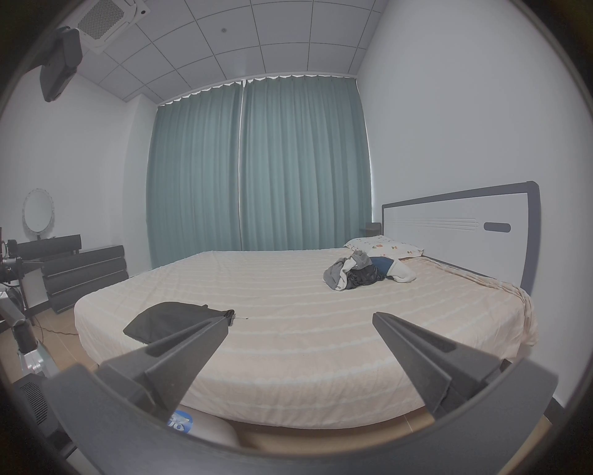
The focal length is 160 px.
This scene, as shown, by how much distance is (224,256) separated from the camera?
4.675 ft

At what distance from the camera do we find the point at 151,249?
196.9 cm

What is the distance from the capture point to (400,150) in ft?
3.862

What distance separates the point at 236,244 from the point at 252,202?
0.568 m

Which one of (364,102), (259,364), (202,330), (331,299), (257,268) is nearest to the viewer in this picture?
(202,330)

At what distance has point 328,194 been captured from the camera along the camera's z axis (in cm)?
191.9

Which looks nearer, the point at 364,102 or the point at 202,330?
the point at 202,330

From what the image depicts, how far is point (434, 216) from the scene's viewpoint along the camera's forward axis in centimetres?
87.1

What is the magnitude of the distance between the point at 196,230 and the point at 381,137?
8.358ft

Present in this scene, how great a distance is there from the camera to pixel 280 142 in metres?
1.836

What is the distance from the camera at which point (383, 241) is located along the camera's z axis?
1.305m

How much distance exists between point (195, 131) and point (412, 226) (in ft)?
9.436

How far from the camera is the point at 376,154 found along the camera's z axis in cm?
165.0

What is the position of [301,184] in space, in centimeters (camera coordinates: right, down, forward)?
(6.9, -65.7, 190.1)

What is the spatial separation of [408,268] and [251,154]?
201.6 centimetres

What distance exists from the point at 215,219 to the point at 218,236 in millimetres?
225

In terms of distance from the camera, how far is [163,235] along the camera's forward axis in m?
1.951

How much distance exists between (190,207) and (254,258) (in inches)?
53.65

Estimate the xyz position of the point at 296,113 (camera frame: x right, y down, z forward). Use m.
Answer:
(0.010, -1.650, 1.792)

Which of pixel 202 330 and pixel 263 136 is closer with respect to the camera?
pixel 202 330

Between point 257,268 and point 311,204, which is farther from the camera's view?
point 311,204

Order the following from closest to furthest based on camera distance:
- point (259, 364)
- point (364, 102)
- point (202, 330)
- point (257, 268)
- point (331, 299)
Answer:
point (202, 330)
point (259, 364)
point (331, 299)
point (257, 268)
point (364, 102)

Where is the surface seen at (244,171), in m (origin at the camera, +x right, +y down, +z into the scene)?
(-0.651, -0.840, 1.875)
